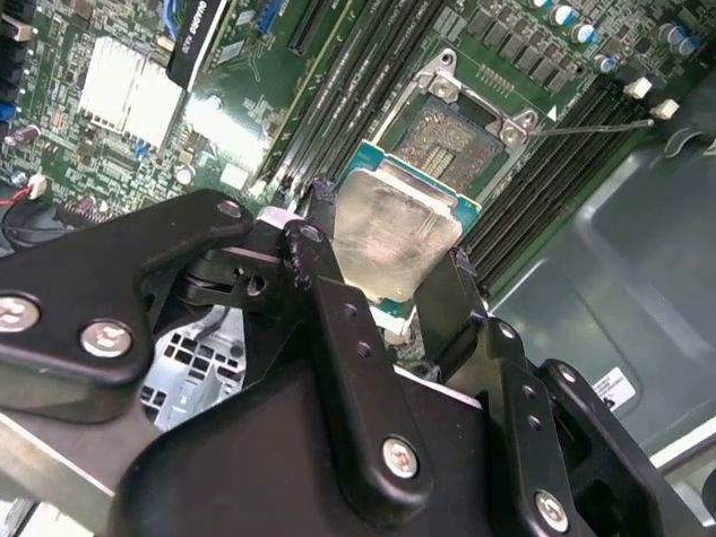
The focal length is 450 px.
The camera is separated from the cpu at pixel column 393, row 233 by 15cm.
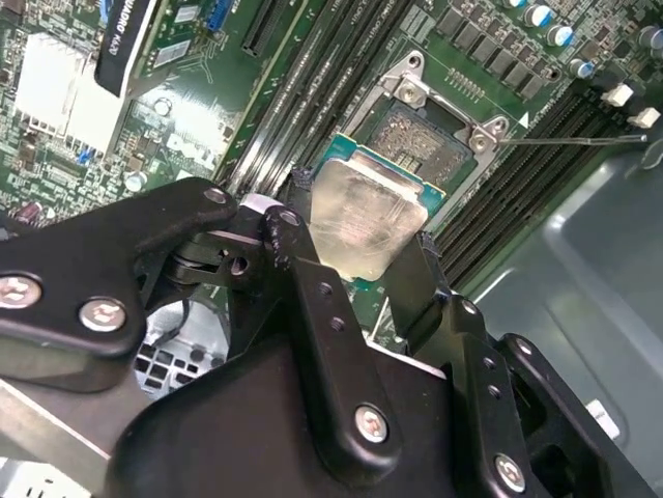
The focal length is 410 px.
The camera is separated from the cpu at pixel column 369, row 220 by 15cm.
